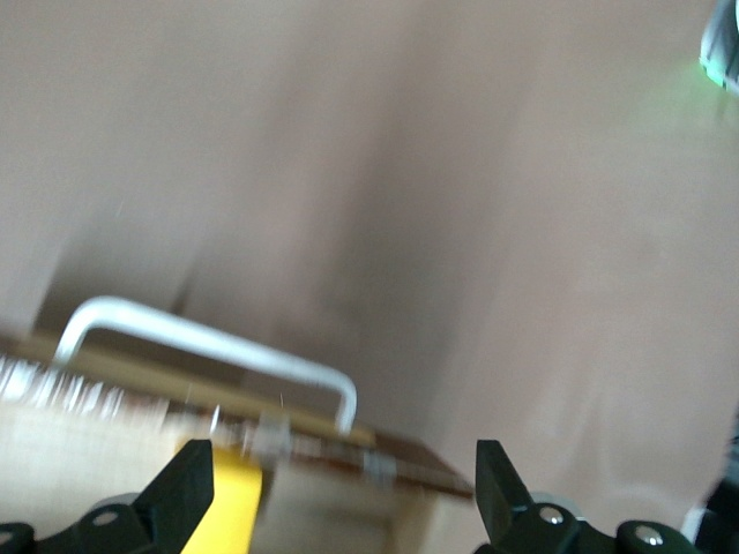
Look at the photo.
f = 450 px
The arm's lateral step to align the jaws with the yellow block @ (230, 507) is 0.078 m left.
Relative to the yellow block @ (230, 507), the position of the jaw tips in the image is higher.
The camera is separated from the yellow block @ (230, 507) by 0.276 m.
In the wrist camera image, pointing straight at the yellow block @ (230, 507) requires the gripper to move down.
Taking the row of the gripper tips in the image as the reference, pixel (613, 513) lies below it.
